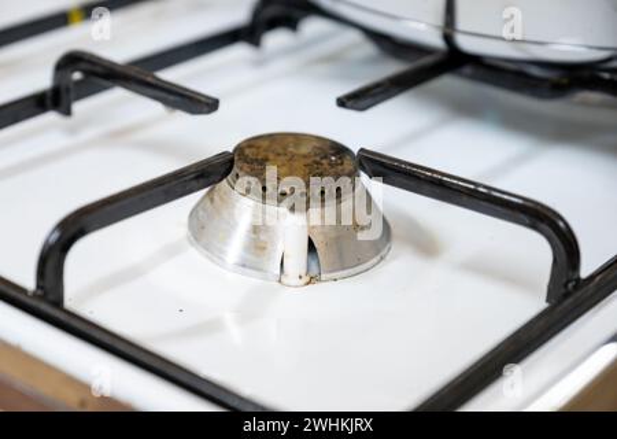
Operator: What distance separates the rusty burner cap at column 292, row 159 from the camera? Roughly is fine.
Robot: 0.61m
Operator: Work out how far the point at column 235, row 270 is from the camera's viewpoint. Roughly is fine.
Robot: 0.60m
Operator: Find the distance between the black metal bar at column 487, row 207 and the rusty burner cap at column 292, row 159. Roughly is fine.
Robot: 0.08m
Operator: farther from camera: the black metal bar at column 487, row 207 or the point at column 535, row 121?
Robot: the point at column 535, row 121
Operator: Compute the depth of the point at column 257, row 183 in camera coordinates. Roughly is fine.
Robot: 0.59m
Operator: Estimate how far from the lens the point at column 99, row 335 is. Roughly is fine.
Robot: 0.54m
